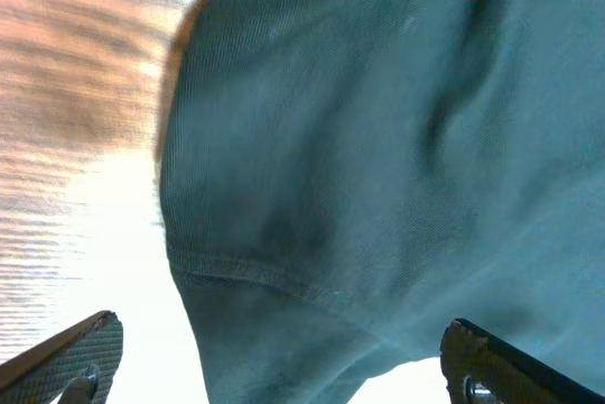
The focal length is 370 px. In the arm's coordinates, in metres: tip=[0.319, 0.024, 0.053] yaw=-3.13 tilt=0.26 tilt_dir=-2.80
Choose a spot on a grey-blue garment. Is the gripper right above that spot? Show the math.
Grey-blue garment: pixel (401, 183)
Going straight down, the gripper lands at: (245, 228)
Error right in the picture: about 0.069 m
Error up in the picture: about 0.016 m
Picture right, in the arm's axes = (cos(yaw), sin(yaw)) = (cos(-3.13), sin(-3.13)) = (-1.000, -0.012)
Picture up, in the arm's axes = (-sin(yaw), cos(yaw)) = (0.012, -1.000)
Move = error right * picture right + error up * picture up = 0.069 * (-1.000, -0.012) + 0.016 * (0.012, -1.000) = (-0.069, -0.017) m
Target = tip + move = (0.319, 0.024) + (-0.069, -0.017) = (0.250, 0.007) m
Distance to move = sqrt((-0.069)^2 + (-0.017)^2) = 0.071 m
Lined up (within 0.02 m)? 0.071 >= 0.02, so no
